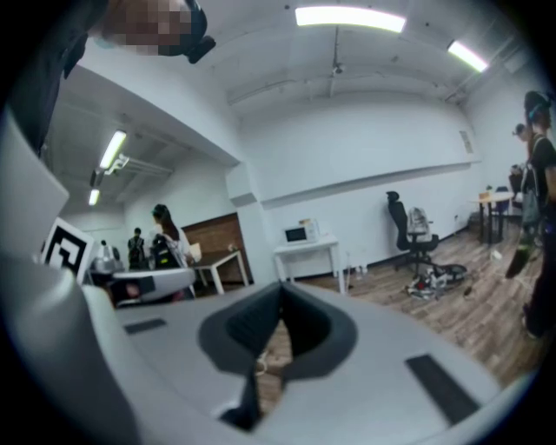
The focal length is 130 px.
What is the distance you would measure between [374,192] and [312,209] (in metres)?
1.072

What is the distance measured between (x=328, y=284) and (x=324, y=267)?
0.314 m

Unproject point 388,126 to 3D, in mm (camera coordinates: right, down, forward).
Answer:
(1846, -1577, 1561)

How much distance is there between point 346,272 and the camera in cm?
197.1

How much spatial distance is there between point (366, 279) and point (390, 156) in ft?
6.413

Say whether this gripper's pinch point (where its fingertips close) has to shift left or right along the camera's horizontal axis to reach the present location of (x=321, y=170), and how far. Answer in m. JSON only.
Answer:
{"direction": "right", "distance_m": 0.626}

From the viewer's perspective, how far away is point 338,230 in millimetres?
1972

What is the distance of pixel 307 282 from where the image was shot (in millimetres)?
2016

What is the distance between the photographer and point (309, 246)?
4.980ft

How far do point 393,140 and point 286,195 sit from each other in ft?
6.799

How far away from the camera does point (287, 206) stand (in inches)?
83.73

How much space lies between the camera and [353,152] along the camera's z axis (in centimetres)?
174.0

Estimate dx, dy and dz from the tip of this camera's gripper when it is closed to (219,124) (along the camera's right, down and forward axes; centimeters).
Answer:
(-81.9, -130.9, 131.9)

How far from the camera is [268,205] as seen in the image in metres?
2.201

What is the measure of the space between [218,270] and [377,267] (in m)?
3.065

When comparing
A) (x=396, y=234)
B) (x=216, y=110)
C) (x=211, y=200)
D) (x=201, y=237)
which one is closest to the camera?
(x=216, y=110)

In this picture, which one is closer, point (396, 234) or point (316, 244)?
point (316, 244)

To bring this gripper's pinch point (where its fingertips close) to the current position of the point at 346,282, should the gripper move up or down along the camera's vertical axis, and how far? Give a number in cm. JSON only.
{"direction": "down", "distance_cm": 91.3}

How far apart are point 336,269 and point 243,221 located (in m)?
1.763

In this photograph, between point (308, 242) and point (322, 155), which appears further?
point (322, 155)

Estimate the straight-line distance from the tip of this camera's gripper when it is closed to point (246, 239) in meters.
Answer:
2.131

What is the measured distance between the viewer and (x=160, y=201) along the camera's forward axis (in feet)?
8.882

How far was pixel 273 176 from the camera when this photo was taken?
2015 mm

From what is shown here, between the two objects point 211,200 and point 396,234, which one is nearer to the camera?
point 396,234

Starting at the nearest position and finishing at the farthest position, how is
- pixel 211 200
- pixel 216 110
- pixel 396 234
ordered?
pixel 216 110 < pixel 396 234 < pixel 211 200

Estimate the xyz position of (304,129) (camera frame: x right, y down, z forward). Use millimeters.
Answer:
(384, -1465, 1871)

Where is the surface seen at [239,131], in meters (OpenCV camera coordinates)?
(-0.746, -1.553, 2.019)
